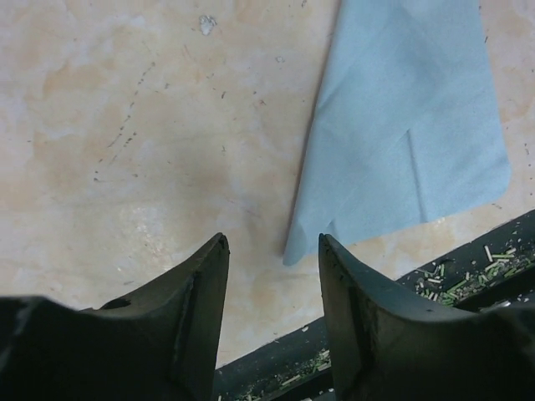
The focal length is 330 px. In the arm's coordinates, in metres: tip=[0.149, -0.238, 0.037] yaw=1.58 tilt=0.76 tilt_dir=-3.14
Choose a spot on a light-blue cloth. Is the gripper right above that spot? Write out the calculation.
Light-blue cloth: pixel (405, 149)
Where the gripper would land: (274, 231)
Gap right in the image ~ 0.068 m
Gap up in the image ~ 0.043 m
Image right, in the arm's axes = (cos(yaw), sin(yaw)) = (cos(1.58), sin(1.58)) = (-0.009, 1.000)
Image up, in the arm's axes = (-sin(yaw), cos(yaw)) = (-1.000, -0.009)
Move = gap right * image right + gap up * image up = 0.068 * (-0.009, 1.000) + 0.043 * (-1.000, -0.009) = (-0.044, 0.068) m
Target = tip + move = (0.149, -0.238) + (-0.044, 0.068) = (0.105, -0.170) m
Distance to move = sqrt((-0.044)**2 + 0.068**2) = 0.081 m
Lined up (within 0.02 m)? 0.081 >= 0.02, so no
